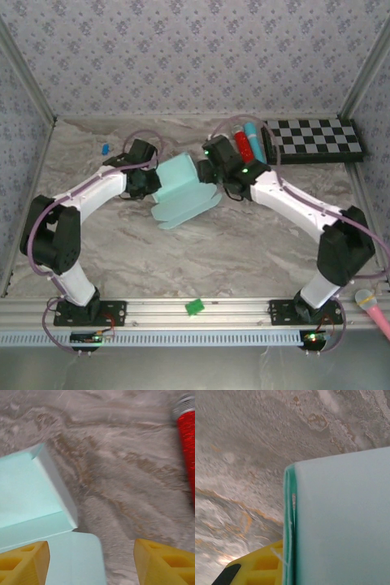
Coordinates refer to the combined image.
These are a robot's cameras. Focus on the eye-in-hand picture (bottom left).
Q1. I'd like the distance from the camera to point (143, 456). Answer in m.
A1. 0.312

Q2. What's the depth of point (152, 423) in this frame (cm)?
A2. 33.7

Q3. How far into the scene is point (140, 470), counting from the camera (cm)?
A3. 30.3

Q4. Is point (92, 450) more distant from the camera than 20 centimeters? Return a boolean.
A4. True

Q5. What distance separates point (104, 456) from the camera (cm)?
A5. 31.7

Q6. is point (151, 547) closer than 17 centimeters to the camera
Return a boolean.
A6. True

